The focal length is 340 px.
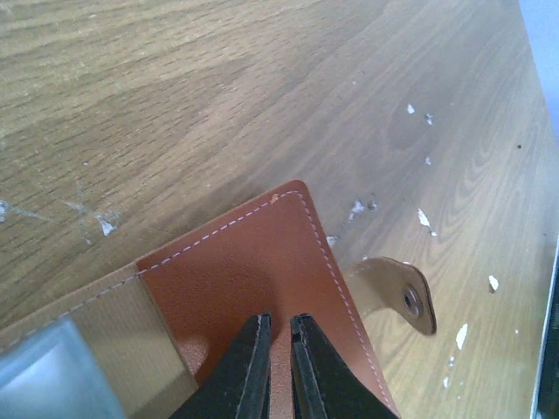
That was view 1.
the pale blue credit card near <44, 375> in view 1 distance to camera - 3 inches
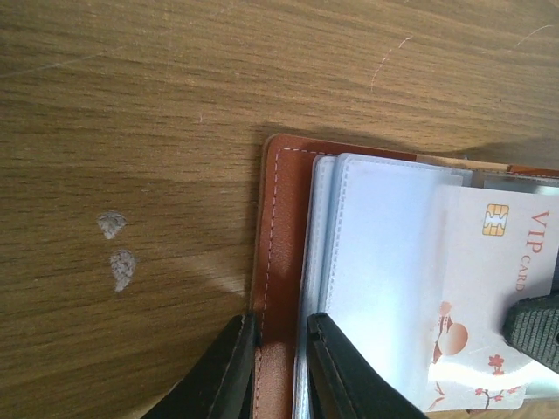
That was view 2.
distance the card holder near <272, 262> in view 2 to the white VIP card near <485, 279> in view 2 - 3 inches
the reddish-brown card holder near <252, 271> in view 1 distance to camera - 4 inches
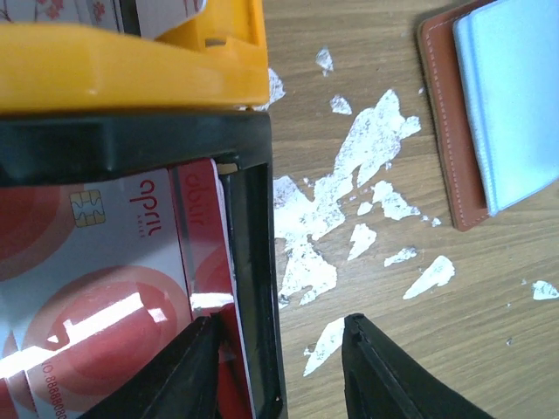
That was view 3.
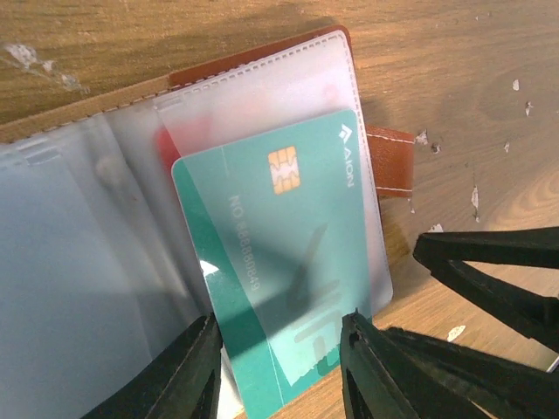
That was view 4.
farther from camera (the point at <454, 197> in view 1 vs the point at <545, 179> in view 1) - the point at <545, 179> in view 1
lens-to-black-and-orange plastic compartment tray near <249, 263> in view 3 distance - 4 inches
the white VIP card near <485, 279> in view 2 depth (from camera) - 5 inches
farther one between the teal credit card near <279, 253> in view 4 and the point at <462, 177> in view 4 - the point at <462, 177> in view 4
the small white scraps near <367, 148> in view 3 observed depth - 6 inches
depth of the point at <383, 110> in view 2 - 4 inches
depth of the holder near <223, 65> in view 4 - 3 inches
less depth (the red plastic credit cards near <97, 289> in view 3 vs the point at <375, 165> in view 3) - the red plastic credit cards near <97, 289> in view 3
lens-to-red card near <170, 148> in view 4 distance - 3 inches
